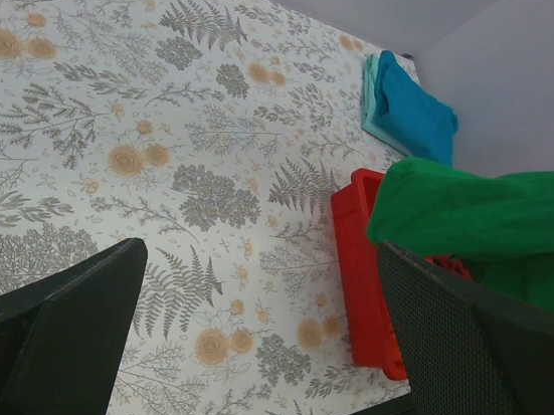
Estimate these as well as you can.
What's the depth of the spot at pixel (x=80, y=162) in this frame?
42.4 cm
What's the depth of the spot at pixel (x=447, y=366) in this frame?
9.3 cm
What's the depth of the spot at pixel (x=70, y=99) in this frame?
43.8 cm
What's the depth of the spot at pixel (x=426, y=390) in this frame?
10.5 cm
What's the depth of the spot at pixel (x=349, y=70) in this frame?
80.4 cm
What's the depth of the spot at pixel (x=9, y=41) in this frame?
41.7 cm
